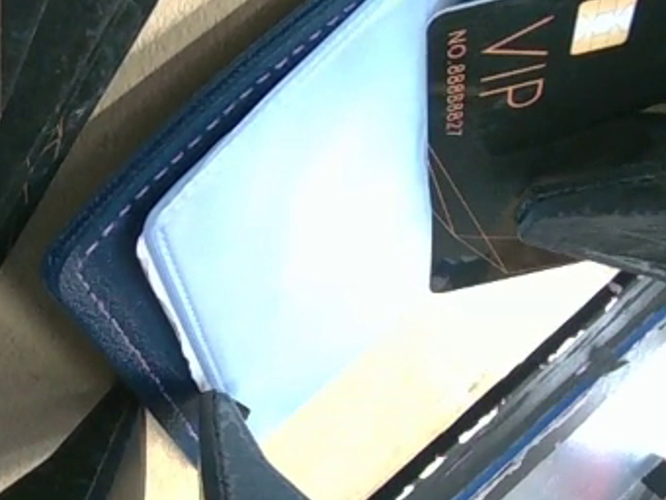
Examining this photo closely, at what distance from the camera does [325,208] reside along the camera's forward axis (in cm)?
13.9

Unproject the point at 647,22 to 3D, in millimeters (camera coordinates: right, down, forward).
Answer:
(47, -34, 134)

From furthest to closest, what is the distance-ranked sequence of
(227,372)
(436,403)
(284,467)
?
(436,403), (284,467), (227,372)

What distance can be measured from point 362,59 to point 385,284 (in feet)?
0.20

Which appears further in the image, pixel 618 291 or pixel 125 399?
pixel 618 291

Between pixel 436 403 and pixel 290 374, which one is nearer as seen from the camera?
pixel 290 374

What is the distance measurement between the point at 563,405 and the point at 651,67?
0.25m

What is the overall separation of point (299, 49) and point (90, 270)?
0.132ft

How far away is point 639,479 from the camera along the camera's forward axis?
2.582 ft

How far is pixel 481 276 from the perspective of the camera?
18.6cm

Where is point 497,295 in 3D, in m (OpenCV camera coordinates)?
(0.046, 0.013, 0.249)

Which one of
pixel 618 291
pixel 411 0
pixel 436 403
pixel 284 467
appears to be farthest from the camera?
pixel 618 291

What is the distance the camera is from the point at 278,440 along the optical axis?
0.675 feet

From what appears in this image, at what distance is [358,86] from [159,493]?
0.10 meters

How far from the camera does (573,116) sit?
149 millimetres

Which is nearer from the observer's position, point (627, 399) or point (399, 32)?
point (399, 32)

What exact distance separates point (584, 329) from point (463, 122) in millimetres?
207

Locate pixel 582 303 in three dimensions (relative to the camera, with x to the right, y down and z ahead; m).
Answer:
(0.088, 0.019, 0.315)

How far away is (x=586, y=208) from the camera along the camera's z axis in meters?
0.14

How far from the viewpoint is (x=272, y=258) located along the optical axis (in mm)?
136

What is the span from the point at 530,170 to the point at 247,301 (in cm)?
5.8

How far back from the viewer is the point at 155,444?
163mm

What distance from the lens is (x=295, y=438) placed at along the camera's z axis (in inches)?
8.37
